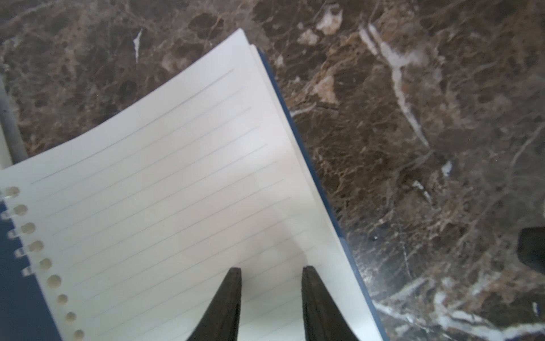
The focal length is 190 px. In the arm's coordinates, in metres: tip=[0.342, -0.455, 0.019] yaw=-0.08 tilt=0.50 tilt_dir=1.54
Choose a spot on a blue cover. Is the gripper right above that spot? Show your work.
Blue cover: pixel (264, 58)
Spot straight below the gripper: (270, 274)
Gap right in the image ~ -0.004 m
Gap up in the image ~ 0.109 m
Image right, in the arm's axes = (cos(yaw), sin(yaw)) = (cos(-0.08), sin(-0.08)) = (0.997, -0.080)
Image up, in the arm's axes = (-sin(yaw), cos(yaw)) = (0.080, 0.997)
Move = gap right * image right + gap up * image up = -0.004 * (0.997, -0.080) + 0.109 * (0.080, 0.997) = (0.005, 0.109) m
New position = tip + move = (0.342, -0.455) + (0.005, 0.109) = (0.347, -0.346) m
Length of the move = sqrt(0.005**2 + 0.109**2) = 0.109 m
Lined up (within 0.02 m)? 0.109 >= 0.02, so no
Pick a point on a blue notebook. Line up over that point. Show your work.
Blue notebook: pixel (184, 192)
Spot straight below the gripper: (270, 274)
Gap right in the image ~ -0.046 m
Gap up in the image ~ 0.039 m
Image right, in the arm's axes = (cos(yaw), sin(yaw)) = (cos(-0.08), sin(-0.08)) = (0.997, -0.080)
Image up, in the arm's axes = (-sin(yaw), cos(yaw)) = (0.080, 0.997)
Move = gap right * image right + gap up * image up = -0.046 * (0.997, -0.080) + 0.039 * (0.080, 0.997) = (-0.043, 0.043) m
New position = tip + move = (0.342, -0.455) + (-0.043, 0.043) = (0.299, -0.412) m
Length of the move = sqrt((-0.043)**2 + 0.043**2) = 0.061 m
Lined up before moving (within 0.02 m)? 0.061 >= 0.02, so no
